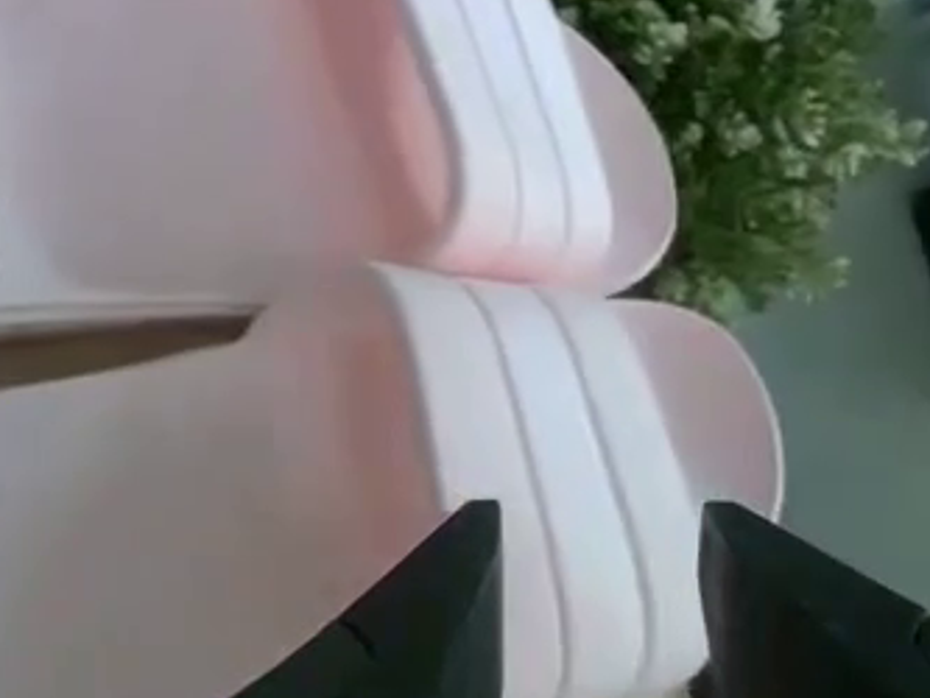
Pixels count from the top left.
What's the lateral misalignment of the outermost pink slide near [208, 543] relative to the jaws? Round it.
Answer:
Left 9cm.
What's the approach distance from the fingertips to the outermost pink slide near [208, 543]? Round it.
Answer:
9cm.
